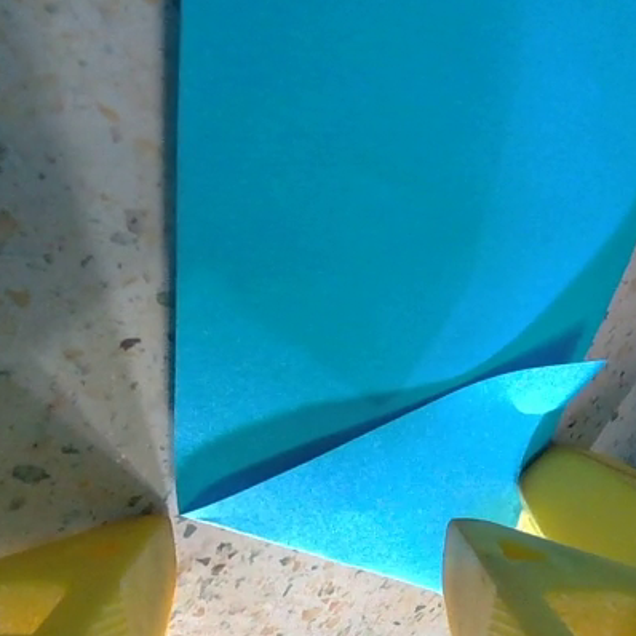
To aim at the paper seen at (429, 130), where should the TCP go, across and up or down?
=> right by 1.6 cm; up by 5.8 cm
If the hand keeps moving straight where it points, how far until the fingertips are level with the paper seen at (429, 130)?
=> 1.8 cm
